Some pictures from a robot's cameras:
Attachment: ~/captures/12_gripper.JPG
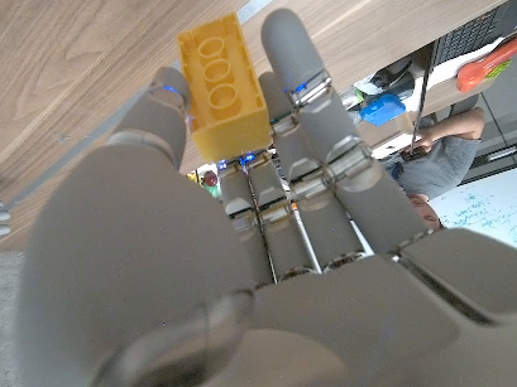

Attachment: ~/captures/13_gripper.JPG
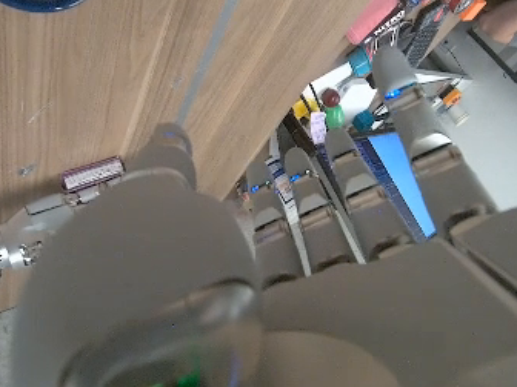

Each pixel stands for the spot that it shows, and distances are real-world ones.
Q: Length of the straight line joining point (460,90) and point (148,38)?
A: About 198.9 cm
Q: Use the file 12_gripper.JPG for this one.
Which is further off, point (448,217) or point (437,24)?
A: Point (448,217)
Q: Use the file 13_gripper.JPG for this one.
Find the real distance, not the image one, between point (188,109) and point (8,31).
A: About 25.8 cm
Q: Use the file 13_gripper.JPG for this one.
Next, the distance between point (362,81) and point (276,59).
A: About 60.8 cm
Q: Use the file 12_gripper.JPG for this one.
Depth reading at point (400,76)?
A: About 73.9 cm
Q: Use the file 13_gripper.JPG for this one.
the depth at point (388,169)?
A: About 107.8 cm
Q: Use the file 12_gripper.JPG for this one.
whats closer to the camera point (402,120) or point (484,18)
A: Point (484,18)
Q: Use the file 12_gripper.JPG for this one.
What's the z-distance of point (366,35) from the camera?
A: About 42.4 cm
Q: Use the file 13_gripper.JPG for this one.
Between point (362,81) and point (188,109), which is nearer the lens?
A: Point (188,109)
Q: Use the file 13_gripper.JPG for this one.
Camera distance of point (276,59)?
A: About 54.9 cm
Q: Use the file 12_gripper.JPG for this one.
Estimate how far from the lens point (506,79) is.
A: About 184.6 cm
